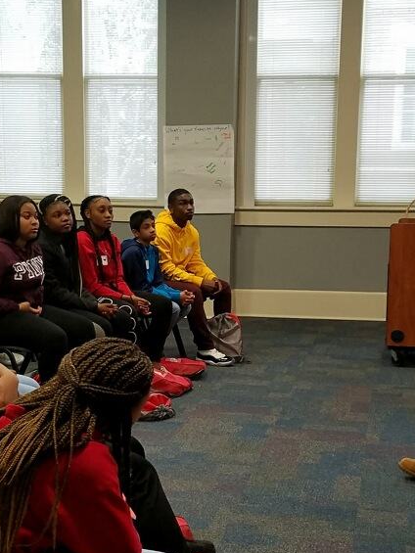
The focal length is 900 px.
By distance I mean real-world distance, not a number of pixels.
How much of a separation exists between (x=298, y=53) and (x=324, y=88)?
387mm

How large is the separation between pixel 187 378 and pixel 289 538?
8.01ft

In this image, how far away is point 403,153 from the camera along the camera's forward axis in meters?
7.95

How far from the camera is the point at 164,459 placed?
4.07m

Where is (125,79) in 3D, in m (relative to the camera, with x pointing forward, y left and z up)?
(8.23, 0.73, 1.76)

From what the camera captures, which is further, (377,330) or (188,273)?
(377,330)

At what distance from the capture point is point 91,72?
326 inches

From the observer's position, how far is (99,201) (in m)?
5.59

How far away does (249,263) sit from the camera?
26.9 feet

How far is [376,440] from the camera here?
4.39 metres

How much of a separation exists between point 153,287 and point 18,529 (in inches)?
179

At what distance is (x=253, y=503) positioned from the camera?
352 cm

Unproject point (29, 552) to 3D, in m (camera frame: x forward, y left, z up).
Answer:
(1.59, 0.32, -0.49)

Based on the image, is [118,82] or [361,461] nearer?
[361,461]

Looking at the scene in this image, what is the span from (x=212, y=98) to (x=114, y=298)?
9.39 ft

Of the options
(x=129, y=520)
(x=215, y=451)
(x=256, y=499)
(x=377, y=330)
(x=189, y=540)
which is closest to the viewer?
(x=129, y=520)

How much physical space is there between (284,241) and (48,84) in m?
2.58

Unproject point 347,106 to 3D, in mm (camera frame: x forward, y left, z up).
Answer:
(7978, -1229, 1485)

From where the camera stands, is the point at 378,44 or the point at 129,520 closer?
the point at 129,520

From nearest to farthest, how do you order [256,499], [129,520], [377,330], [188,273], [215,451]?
[129,520] < [256,499] < [215,451] < [188,273] < [377,330]

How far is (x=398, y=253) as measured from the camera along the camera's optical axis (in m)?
6.00

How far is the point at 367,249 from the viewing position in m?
8.04

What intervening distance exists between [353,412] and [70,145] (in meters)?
4.44
